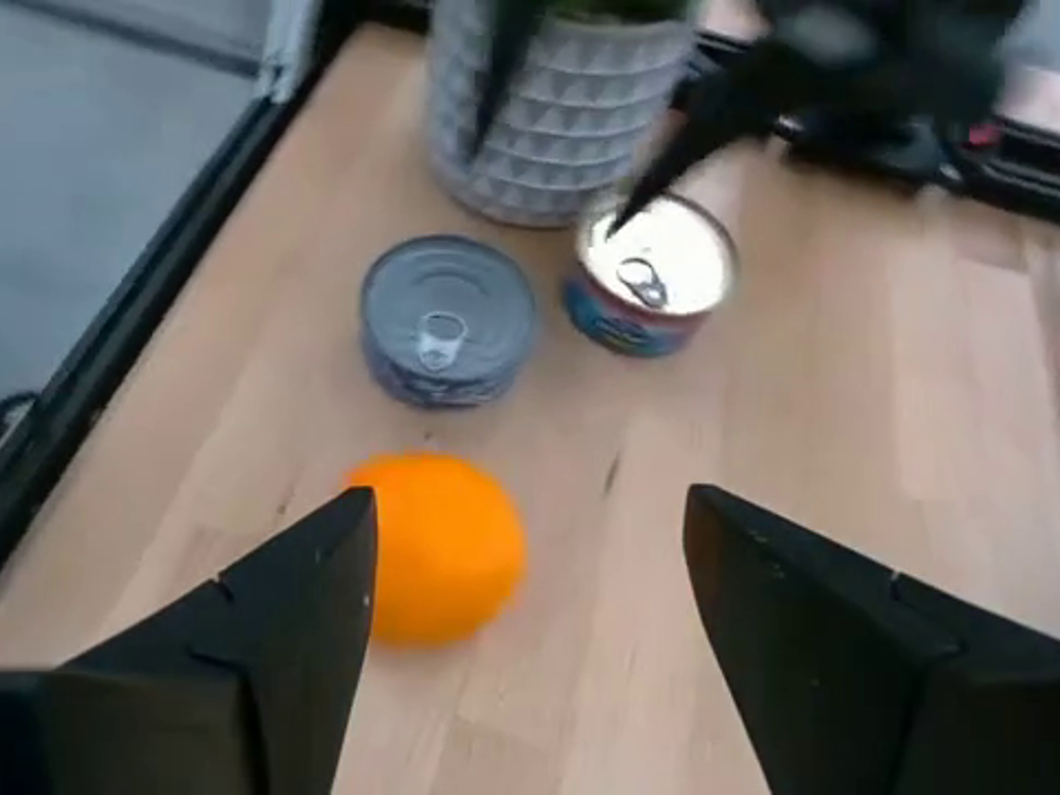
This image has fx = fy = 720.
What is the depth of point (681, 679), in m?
0.297
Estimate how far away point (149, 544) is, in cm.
29.7
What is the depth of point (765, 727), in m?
0.084
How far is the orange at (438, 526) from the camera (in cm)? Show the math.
Real size ≈ 7.3 cm
Edge pixels: (426, 451), (458, 640)
Size in the image = √((458 − 426)² + (640 − 451)²) = 192 px
Distance = focal length × real size / size in the image = 720 × 7.3 / 192 = 27.4 cm
